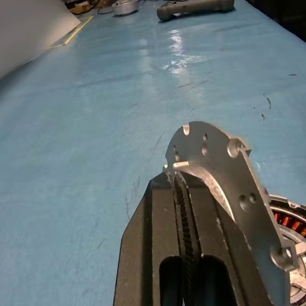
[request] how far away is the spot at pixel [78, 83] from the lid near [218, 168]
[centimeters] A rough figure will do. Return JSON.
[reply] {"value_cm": 42}
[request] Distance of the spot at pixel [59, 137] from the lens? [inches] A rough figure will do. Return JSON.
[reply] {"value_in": 13}
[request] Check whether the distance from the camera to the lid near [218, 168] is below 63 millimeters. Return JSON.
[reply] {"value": false}
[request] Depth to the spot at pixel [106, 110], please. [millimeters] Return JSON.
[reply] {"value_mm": 374}
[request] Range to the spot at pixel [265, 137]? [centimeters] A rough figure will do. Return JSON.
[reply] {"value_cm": 27}
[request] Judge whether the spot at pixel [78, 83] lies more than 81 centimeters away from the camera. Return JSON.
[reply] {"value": false}
